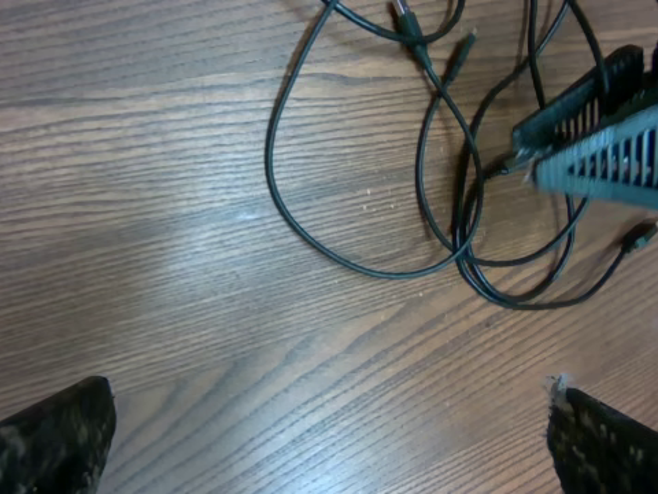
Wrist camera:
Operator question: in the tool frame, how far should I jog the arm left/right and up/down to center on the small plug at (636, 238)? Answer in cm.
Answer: 25.6 centimeters to the right, 8.7 centimeters down
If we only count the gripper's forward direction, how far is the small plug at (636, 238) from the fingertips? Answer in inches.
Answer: About 10.8 inches
